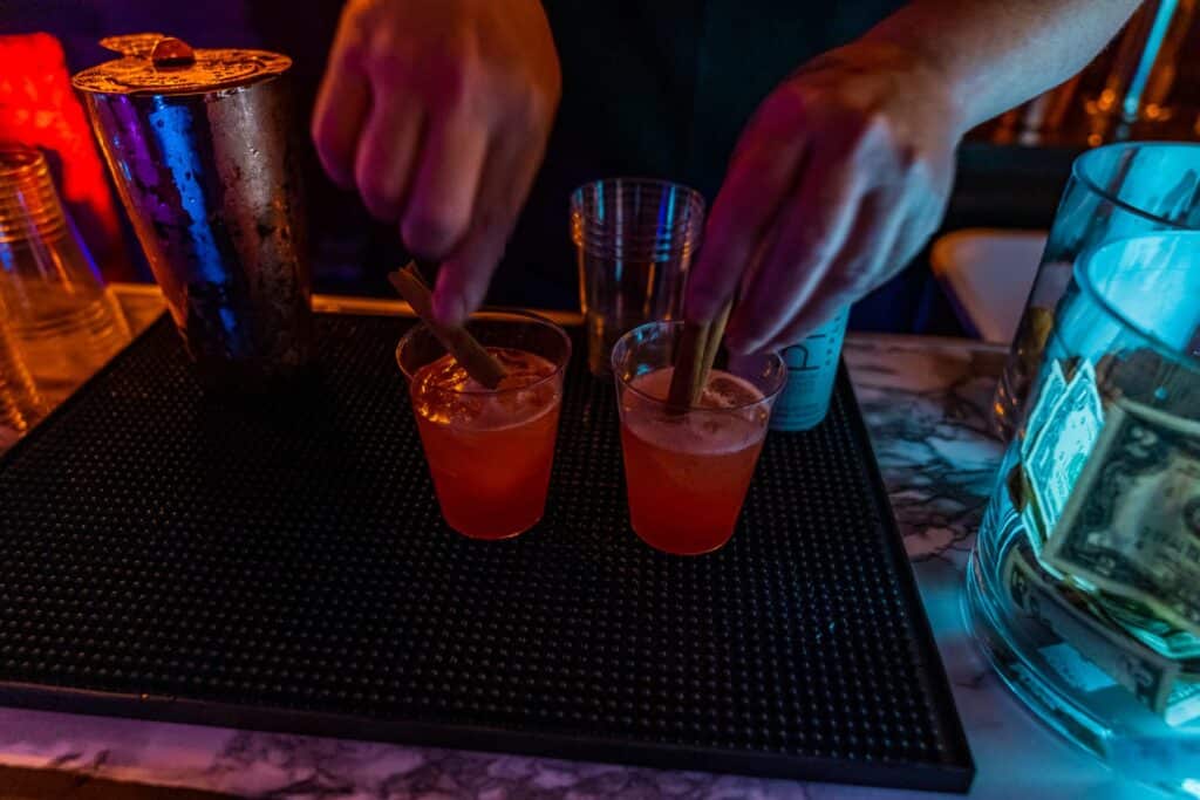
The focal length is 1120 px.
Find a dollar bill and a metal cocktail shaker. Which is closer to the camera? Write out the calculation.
Dollar bill: at (1093, 636), depth ≈ 38.6 cm
Metal cocktail shaker: at (211, 197), depth ≈ 50.4 cm
Compare the depths: 38.6 < 50.4
Closer to the camera: dollar bill
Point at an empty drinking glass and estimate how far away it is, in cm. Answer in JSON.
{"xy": [632, 254], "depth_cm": 55.5}
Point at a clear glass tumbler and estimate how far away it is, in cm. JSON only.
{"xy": [689, 442], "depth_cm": 45.3}
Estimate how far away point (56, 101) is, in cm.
67.2
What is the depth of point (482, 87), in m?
0.38
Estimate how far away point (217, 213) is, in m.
0.51
